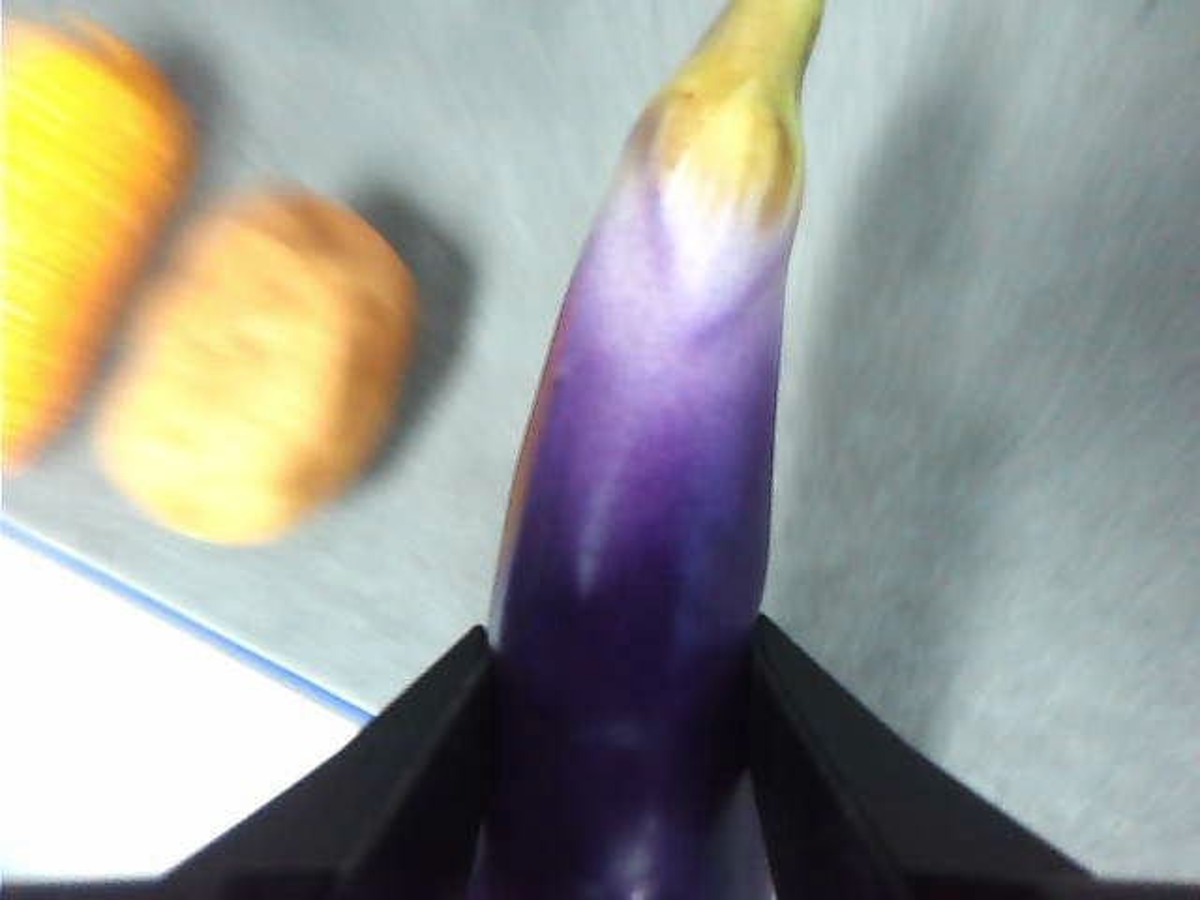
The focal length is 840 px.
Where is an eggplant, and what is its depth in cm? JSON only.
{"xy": [659, 471], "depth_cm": 9.3}
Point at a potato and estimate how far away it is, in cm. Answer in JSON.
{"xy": [263, 364], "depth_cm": 20.1}
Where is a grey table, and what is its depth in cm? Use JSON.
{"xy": [975, 375], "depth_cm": 21.6}
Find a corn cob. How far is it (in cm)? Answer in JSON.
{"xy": [75, 227], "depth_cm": 23.4}
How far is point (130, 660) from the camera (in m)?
0.268
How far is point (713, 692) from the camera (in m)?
0.094
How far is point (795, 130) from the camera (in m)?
0.103
